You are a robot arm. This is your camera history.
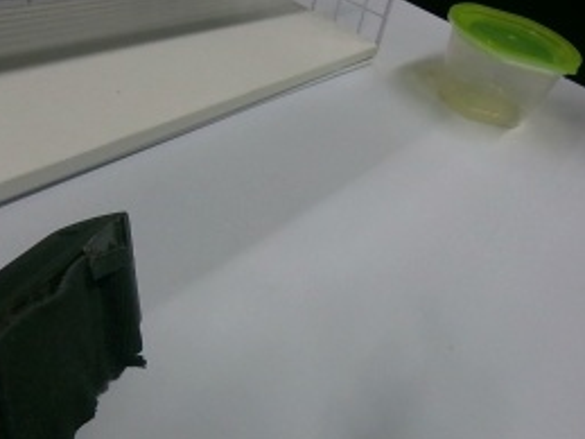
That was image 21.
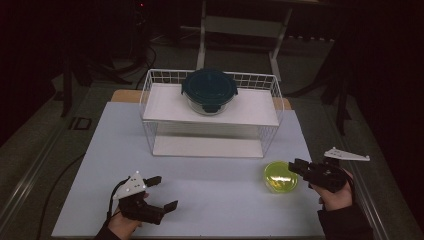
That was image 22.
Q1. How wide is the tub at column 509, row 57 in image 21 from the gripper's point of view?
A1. Approx. 8 centimeters

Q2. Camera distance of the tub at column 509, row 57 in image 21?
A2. Approx. 33 centimeters

